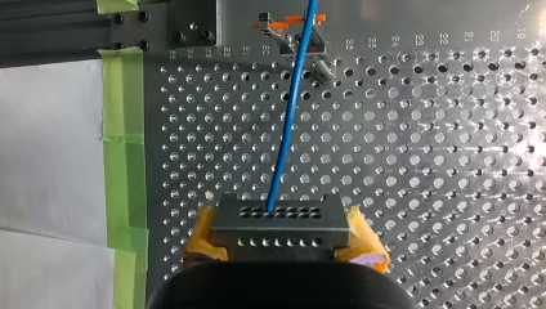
* **real distance the point at (442,236) to the connector at pixel (280,223) (mm):** 279
* **the connector at pixel (280,223) observed depth (mm):** 115
* **the point at (442,236)/the point at (173,207) closer to camera:** point at (442,236)
* **range the point at (116,143) to the point at (173,207) (mm):** 95
* **the point at (116,143) depth from viewpoint (mm):** 424
* **farther object (the point at (256,232) | the point at (439,77)):** point at (439,77)
